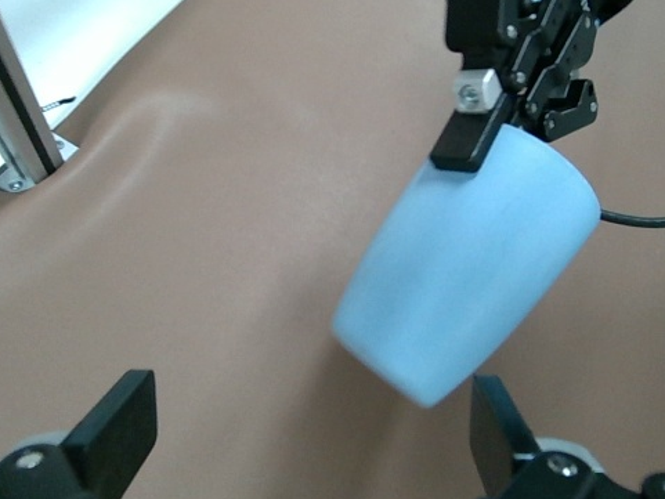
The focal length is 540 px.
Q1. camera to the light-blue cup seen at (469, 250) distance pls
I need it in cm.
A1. 20.0

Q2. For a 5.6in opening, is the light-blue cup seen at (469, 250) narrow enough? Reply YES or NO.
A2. YES.

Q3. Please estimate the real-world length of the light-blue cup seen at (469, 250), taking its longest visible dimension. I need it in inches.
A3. 4.3

